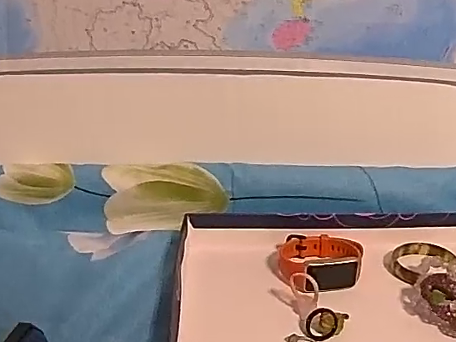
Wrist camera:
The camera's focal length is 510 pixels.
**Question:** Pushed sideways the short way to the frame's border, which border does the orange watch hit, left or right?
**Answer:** right

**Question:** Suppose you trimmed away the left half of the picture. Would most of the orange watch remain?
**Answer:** yes

